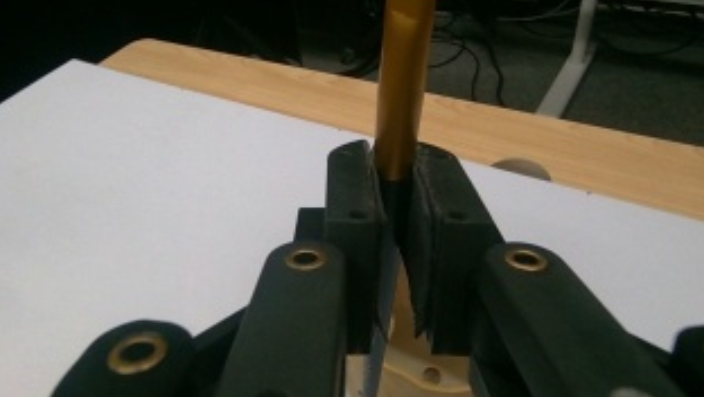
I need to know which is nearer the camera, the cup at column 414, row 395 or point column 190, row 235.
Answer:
The cup at column 414, row 395
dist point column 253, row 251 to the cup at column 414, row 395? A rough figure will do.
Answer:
18 cm
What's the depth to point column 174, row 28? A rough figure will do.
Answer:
153 cm
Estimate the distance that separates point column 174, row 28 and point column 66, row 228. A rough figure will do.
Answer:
133 cm
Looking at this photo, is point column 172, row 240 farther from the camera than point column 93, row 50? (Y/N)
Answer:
N
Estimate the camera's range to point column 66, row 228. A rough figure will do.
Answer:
39 cm
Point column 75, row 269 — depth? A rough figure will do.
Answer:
35 cm
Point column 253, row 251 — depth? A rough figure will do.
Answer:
34 cm
